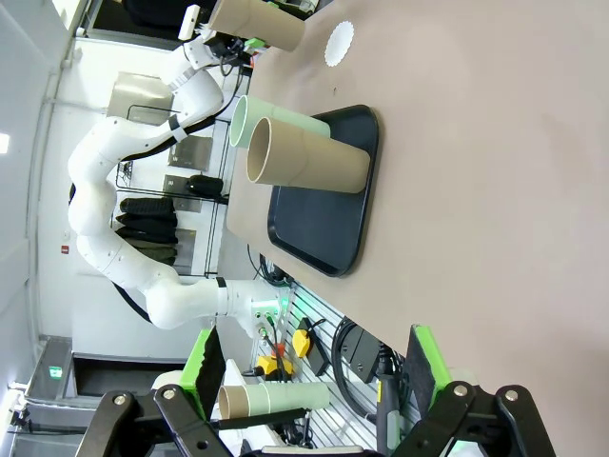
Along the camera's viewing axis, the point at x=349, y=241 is 50.5 centimeters out.
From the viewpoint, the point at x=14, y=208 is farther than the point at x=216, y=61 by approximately 203.3 centimeters.
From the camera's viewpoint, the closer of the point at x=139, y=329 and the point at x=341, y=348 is the point at x=341, y=348.
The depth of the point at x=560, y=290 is 23.0 centimeters.
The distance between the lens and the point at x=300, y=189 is 66.5 centimeters.
